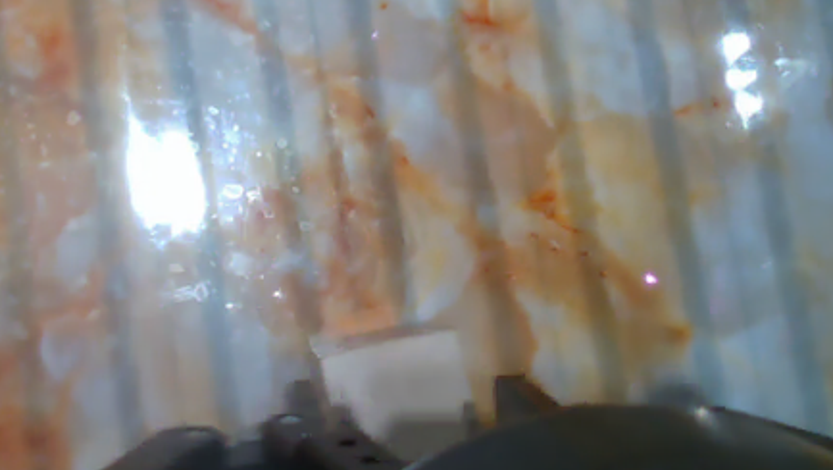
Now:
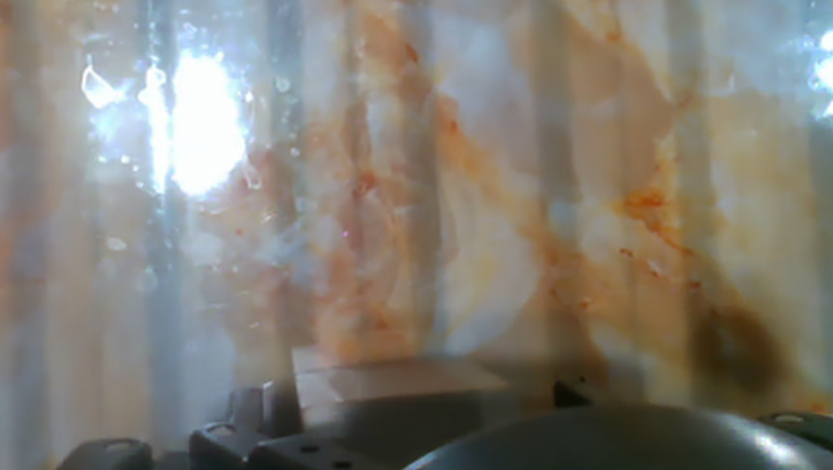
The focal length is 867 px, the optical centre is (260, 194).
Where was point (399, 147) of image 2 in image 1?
[368, 179]
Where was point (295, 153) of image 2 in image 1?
[295, 190]
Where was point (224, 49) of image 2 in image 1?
[238, 122]
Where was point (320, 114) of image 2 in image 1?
[310, 160]
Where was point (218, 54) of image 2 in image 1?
[235, 127]
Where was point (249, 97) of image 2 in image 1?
[258, 154]
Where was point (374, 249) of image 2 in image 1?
[358, 252]
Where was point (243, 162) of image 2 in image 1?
[259, 200]
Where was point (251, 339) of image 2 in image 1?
[279, 325]
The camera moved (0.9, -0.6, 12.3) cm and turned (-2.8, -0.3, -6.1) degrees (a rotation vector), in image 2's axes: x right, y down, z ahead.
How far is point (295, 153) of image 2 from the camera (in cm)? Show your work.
Same point in image 1: (295, 190)
Lens distortion: small
With the camera's turn undone = (295, 190) rotated by (2.8, 0.3, 6.1) degrees = (302, 152)
Shift in x = 302 - 295 = 7 px, too small to triangulate
Depth ≈ 29.7 cm
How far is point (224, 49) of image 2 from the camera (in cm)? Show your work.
Same point in image 1: (238, 122)
Lens distortion: small
With the camera's turn undone = (238, 122) rotated by (2.8, 0.3, 6.1) degrees = (253, 78)
Shift in x = 253 - 224 = 29 px
Pixels from centre = 253 - 260 = -7 px
Depth = (focal length · move right - pixels from centre · move ahead) / shift = (867 · 0.9 - (-7) · 12.3) / 29 = (780.3 - (-86.1)) / 29 = 866.4 / 29 = 29.9 cm
